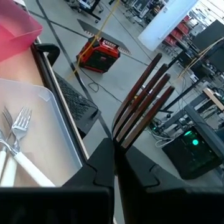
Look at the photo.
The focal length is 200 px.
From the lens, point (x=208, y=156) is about 217 centimetres away.
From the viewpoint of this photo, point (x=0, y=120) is 31 centimetres away.
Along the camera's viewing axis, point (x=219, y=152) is 210 centimetres out.
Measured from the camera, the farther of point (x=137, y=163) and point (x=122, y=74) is point (x=122, y=74).
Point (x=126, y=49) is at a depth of 462 centimetres.
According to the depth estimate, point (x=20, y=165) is 27 centimetres from the camera.
